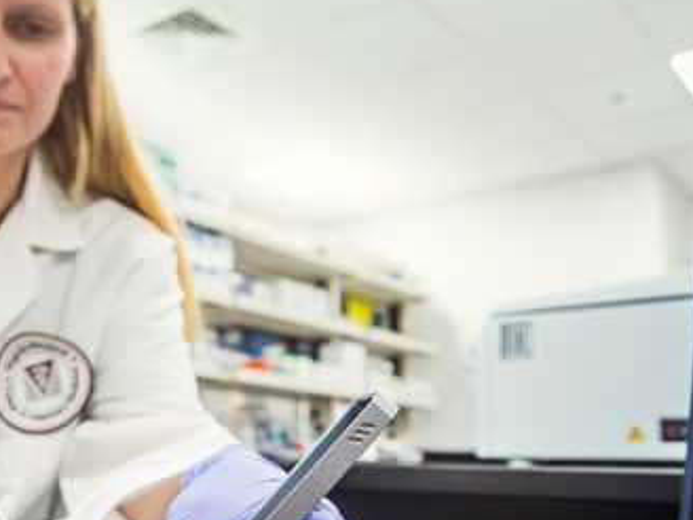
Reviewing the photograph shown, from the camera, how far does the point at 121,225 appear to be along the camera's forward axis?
1.17m

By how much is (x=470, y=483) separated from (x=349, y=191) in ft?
14.7

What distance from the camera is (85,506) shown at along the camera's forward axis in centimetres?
78

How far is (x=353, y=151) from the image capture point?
4.82 metres

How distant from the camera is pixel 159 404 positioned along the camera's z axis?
1.01 meters

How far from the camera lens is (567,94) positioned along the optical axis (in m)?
4.20

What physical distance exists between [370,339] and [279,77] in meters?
1.92

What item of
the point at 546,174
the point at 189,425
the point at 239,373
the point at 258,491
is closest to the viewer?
the point at 258,491

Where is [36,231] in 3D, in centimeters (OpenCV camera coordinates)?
(-40, -4, 110)

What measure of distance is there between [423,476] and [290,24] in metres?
2.63

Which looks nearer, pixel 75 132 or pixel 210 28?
pixel 75 132

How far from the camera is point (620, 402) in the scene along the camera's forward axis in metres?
2.08

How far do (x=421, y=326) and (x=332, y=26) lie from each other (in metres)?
2.84

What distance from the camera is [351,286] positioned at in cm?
544

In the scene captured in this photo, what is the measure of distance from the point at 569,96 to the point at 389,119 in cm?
79

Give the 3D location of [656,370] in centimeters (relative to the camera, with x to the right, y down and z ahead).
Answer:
(63, 23, 204)

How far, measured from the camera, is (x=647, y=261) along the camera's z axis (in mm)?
5111

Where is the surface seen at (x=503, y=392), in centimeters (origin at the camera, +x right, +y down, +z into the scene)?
(36, 32, 226)

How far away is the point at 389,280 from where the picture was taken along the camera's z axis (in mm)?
5395

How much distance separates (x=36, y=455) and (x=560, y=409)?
4.77 feet

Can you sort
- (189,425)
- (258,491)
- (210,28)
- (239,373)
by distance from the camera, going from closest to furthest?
1. (258,491)
2. (189,425)
3. (210,28)
4. (239,373)

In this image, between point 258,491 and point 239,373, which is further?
point 239,373

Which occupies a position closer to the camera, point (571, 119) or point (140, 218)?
point (140, 218)
